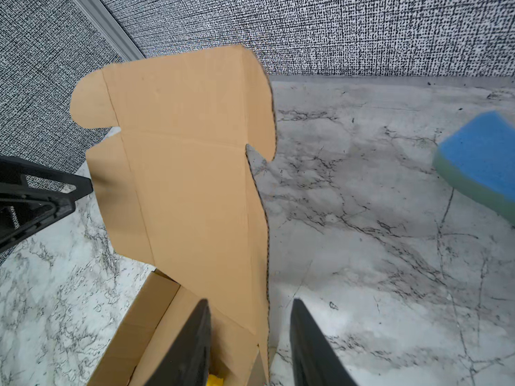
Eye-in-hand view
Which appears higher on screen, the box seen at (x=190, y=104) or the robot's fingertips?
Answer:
The box seen at (x=190, y=104).
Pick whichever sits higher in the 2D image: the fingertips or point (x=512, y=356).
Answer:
The fingertips.
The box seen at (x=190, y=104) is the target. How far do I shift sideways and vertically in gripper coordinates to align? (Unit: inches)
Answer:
Left: 1.4 in / up: 2.4 in.
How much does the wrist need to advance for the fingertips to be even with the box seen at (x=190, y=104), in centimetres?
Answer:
8.6 cm.
